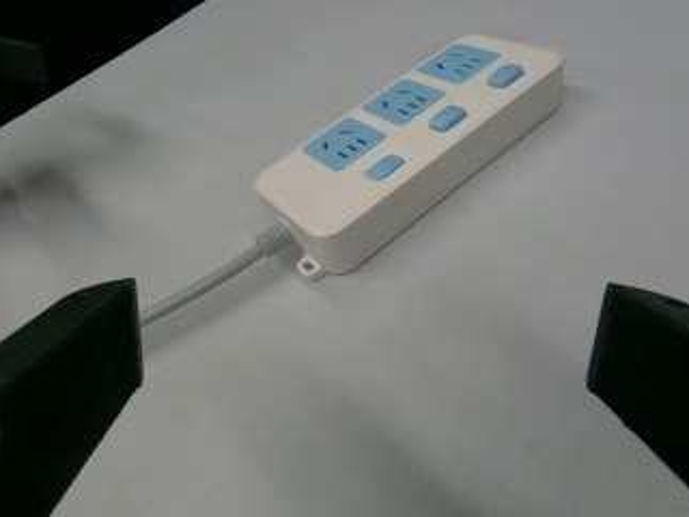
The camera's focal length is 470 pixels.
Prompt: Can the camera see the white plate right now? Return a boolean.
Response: false

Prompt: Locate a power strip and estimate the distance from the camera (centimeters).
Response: column 414, row 145, 22.8 cm

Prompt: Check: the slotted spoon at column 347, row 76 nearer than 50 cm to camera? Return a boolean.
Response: not in the image

